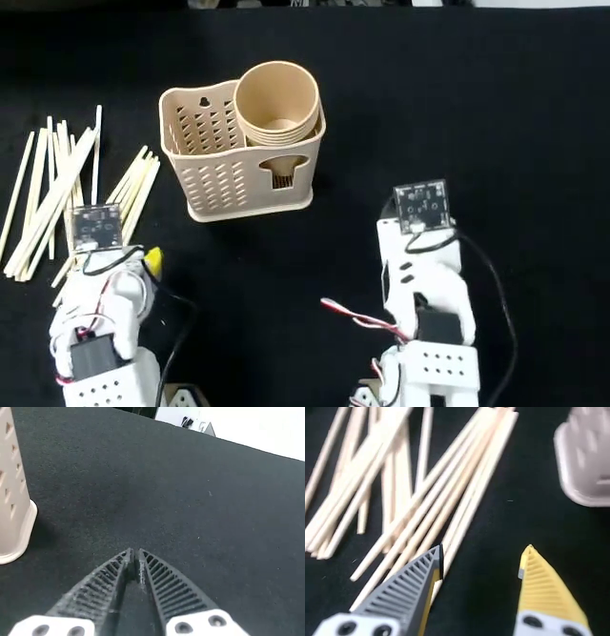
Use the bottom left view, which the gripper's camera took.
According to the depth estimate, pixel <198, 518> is 10.8in from the camera.
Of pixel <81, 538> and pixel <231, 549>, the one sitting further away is pixel <231, 549>.
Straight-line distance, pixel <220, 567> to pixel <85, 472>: 7.8in.
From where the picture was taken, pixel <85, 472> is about 10.8in away.
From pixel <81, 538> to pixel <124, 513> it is 2.2in.
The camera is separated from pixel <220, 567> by 9.3in.
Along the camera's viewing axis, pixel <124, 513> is 9.8in out.
